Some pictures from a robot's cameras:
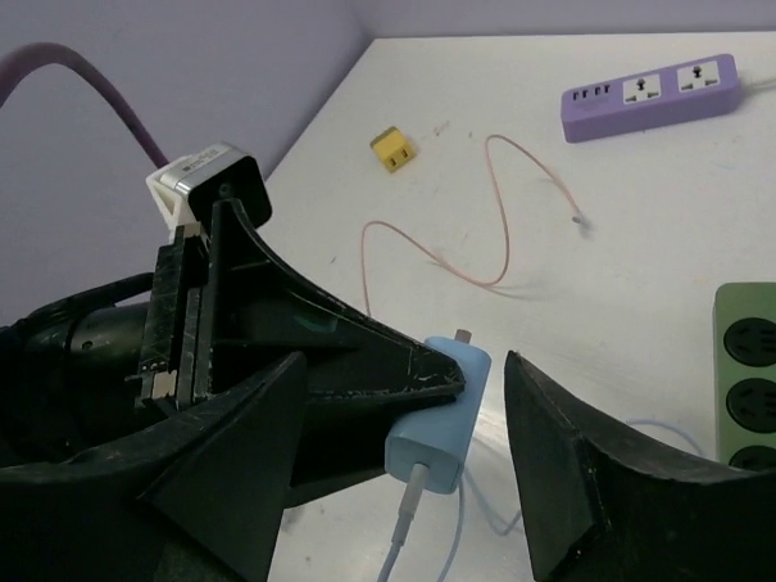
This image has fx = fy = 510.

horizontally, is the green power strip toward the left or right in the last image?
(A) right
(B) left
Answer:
A
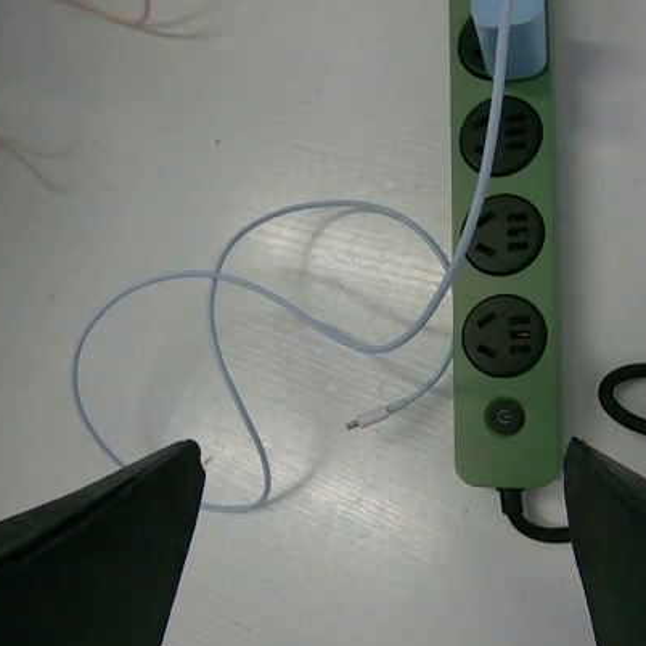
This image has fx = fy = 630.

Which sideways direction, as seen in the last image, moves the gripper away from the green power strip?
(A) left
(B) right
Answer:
A
